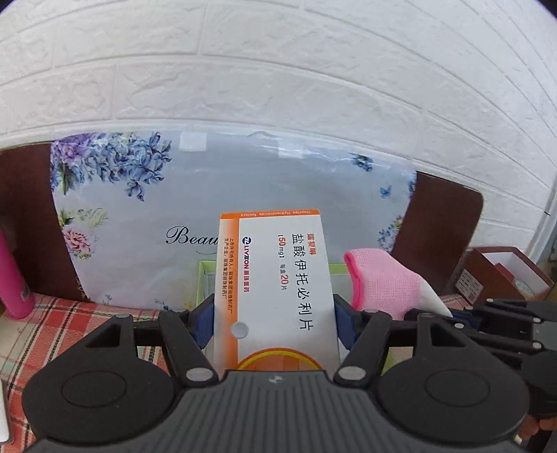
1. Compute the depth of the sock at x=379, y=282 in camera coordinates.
0.175 m
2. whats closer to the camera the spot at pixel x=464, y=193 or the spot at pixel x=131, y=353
the spot at pixel x=131, y=353
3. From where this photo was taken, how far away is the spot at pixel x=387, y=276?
0.177 m
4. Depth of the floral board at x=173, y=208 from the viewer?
0.280 m
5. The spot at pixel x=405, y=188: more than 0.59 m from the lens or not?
no
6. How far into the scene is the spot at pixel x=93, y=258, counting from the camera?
0.290 m
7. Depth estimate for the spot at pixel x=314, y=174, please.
0.291 m
